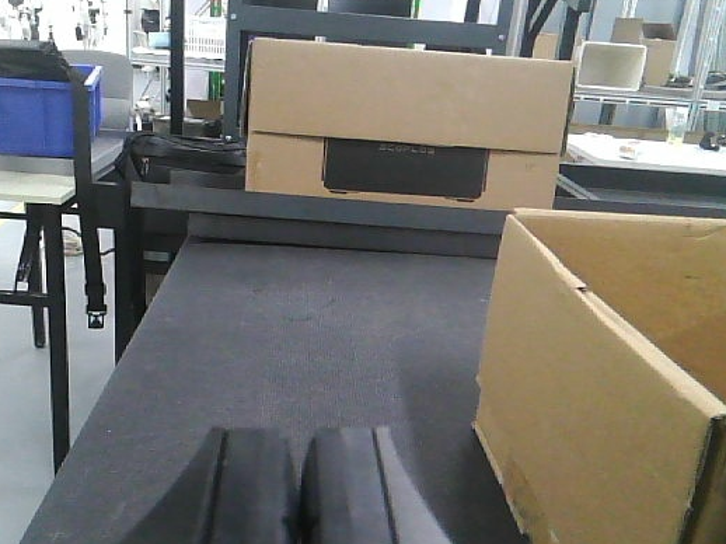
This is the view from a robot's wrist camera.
0.1 meters wide hole, the carton at pixel column 352, row 121 pass or not
Return a boolean.
Answer:
false
I need the length of the carton at pixel column 352, row 121.
Answer:
0.47 meters, roughly.
Estimate the distance from the camera to the blue bin at pixel column 25, row 111.
Answer:
It's roughly 1.55 meters from the lens.
